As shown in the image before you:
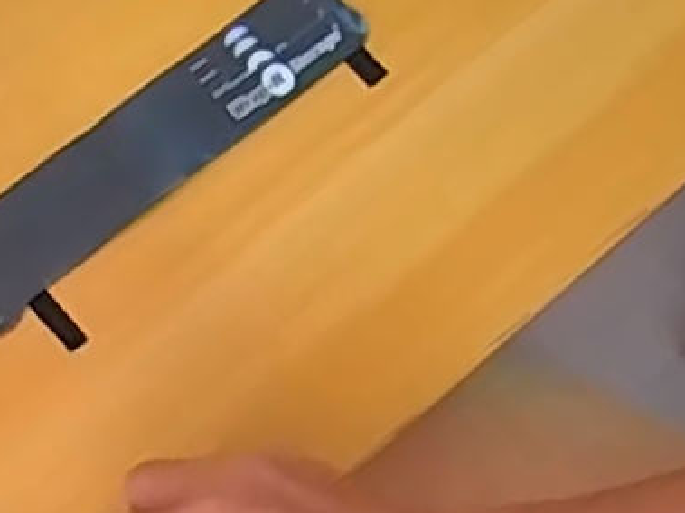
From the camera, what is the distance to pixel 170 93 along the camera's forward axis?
46.8 cm

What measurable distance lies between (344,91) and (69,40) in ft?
0.386

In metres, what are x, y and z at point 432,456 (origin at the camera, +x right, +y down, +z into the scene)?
(0.038, 0.084, 0.476)

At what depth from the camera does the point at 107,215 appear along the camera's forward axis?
0.454 metres

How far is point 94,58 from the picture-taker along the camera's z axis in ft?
1.560

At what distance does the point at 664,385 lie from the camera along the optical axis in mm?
932

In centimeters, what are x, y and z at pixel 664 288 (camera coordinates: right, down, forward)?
(26.4, 2.7, 94.2)

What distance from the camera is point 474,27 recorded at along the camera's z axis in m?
0.471

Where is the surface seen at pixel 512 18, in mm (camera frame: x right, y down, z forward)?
(69, -97, 472)

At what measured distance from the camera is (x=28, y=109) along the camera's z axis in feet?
1.533

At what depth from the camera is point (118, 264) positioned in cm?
44.7

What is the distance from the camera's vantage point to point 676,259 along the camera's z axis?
0.949 metres

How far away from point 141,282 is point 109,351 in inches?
1.18

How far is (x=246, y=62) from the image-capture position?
0.470m
